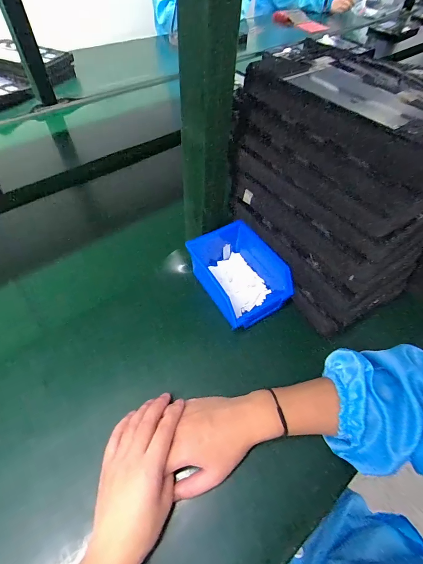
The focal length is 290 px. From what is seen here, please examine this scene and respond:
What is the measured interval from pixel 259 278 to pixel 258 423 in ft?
0.72

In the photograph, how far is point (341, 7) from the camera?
2.07 meters

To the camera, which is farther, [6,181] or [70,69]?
[70,69]

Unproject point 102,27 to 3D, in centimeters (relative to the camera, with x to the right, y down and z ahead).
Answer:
(-40.3, -94.5, 108.1)

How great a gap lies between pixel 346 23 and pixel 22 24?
7.349 ft

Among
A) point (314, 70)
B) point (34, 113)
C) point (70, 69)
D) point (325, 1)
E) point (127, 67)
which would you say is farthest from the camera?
point (325, 1)

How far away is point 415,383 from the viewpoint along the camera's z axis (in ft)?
0.99

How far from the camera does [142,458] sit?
0.29 metres

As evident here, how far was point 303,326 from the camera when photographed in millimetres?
425

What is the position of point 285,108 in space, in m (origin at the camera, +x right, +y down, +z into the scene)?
(0.078, -0.184, 0.310)

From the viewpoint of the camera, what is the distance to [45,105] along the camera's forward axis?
0.84m

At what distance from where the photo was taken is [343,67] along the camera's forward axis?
0.34 m

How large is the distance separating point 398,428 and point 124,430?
0.29 meters

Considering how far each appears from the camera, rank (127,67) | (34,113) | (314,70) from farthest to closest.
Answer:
(127,67) → (34,113) → (314,70)

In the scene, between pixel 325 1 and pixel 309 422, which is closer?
pixel 309 422

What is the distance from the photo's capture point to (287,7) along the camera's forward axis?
202.6 centimetres

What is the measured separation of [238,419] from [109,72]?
130.6 cm

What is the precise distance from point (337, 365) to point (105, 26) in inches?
54.55

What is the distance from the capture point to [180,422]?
320 millimetres

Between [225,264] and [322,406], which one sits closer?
[322,406]

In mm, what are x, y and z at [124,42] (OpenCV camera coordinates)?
(-316, -869, 1059)

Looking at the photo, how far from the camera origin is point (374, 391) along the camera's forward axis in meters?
0.31

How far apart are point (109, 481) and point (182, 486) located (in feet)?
0.24
